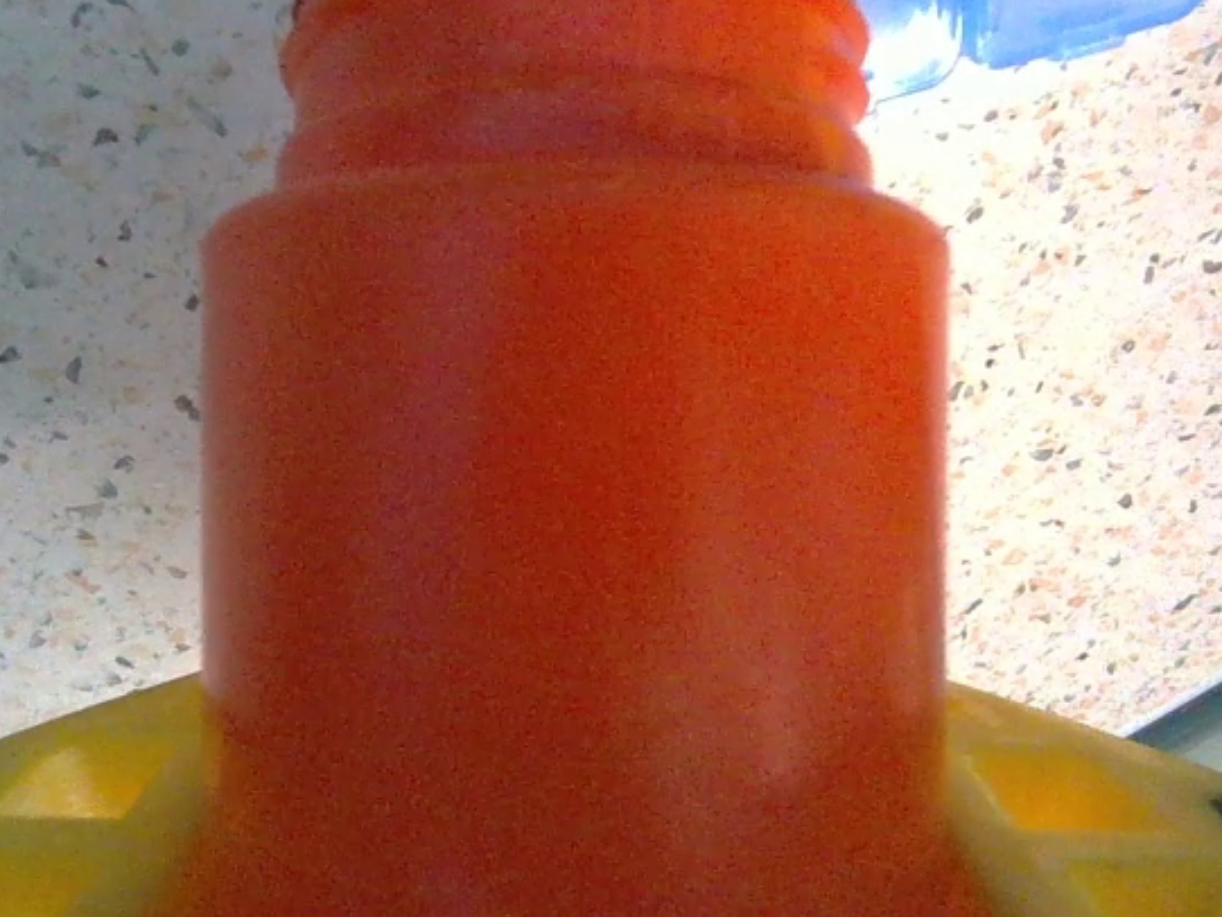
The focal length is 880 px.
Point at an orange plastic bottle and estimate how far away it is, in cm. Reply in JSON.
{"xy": [574, 319], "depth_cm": 4.9}
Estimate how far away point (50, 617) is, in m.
0.127
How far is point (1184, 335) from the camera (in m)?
0.144
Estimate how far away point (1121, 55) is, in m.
0.118
